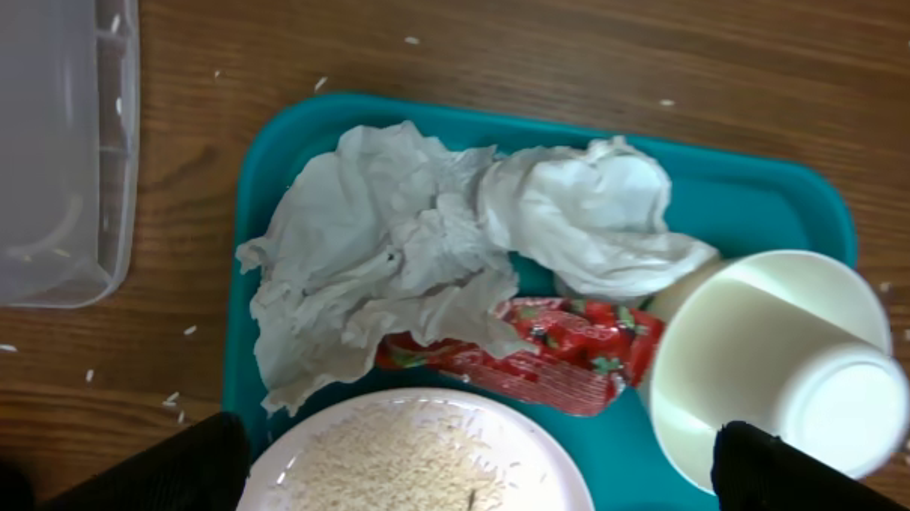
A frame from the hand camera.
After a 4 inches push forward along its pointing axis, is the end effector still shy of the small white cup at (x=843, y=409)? no
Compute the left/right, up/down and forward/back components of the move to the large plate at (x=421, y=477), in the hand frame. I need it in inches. left by 1.2 inches, down by 5.2 inches, forward by 4.1 inches
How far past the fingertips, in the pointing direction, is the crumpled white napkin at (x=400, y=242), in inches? approx. 4.9 inches
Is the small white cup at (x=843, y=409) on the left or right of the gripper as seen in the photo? right
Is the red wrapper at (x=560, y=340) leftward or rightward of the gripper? right
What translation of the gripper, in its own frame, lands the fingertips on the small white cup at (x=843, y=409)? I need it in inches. right by 5.3 inches, down by 2.2 inches, forward by 2.7 inches
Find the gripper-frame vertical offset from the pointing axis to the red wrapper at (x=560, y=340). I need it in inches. down by 2.2 inches
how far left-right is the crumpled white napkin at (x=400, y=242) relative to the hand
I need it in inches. left by 1.4 inches
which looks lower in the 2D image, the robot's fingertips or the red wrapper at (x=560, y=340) the robot's fingertips
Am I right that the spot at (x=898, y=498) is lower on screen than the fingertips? yes
